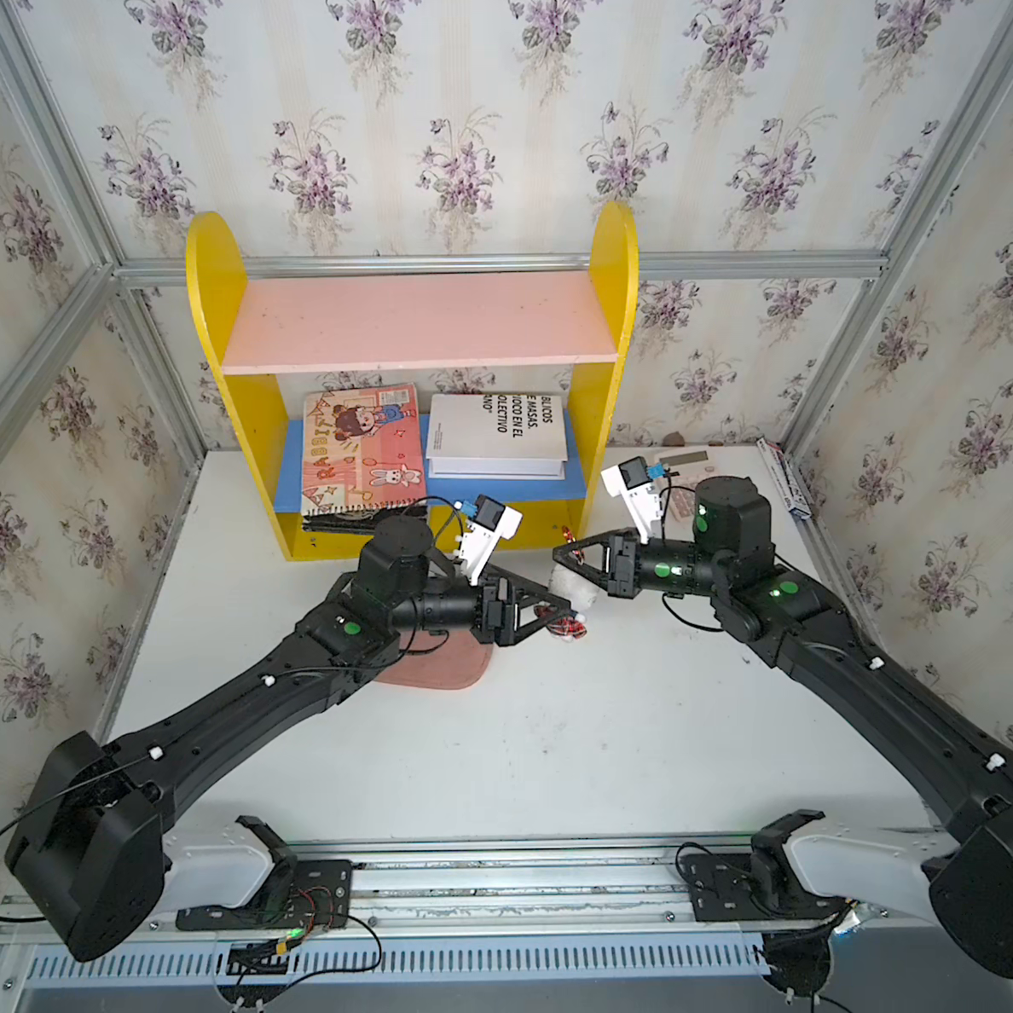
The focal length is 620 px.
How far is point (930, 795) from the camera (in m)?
0.50
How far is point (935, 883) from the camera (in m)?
0.45
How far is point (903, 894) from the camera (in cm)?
50.9
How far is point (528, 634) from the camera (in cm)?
63.6
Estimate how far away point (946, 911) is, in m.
0.45
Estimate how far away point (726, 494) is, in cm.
59.4
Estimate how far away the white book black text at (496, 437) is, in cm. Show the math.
Physical size ≈ 21.9 cm
Edge pixels: (428, 437), (565, 437)
Size in the image = 565 − 428 = 137 px
Distance = focal length × physical size / size in the image = 620 × 21.9 / 137 = 99.1 cm
